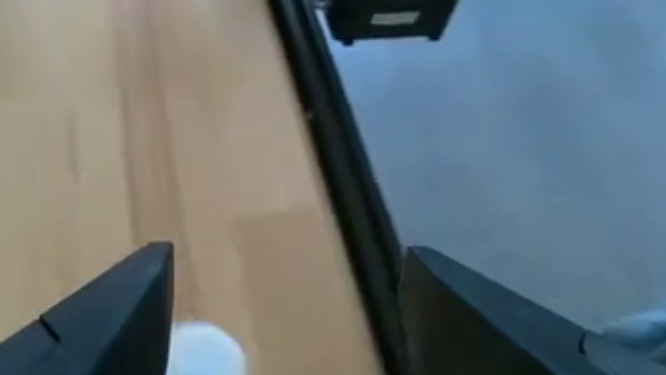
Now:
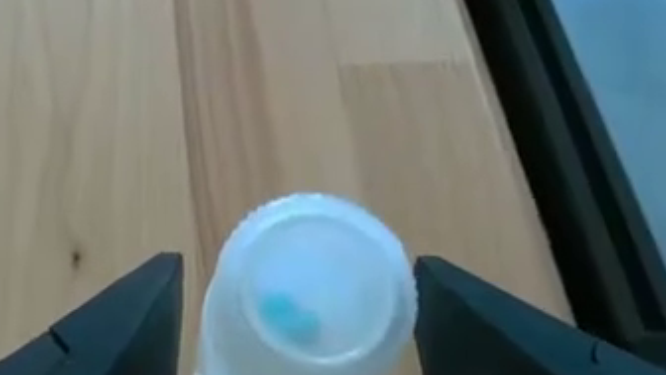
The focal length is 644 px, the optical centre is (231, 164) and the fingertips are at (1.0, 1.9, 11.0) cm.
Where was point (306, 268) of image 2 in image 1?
[200, 363]
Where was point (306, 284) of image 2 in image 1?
[200, 371]
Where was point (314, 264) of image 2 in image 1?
[203, 361]
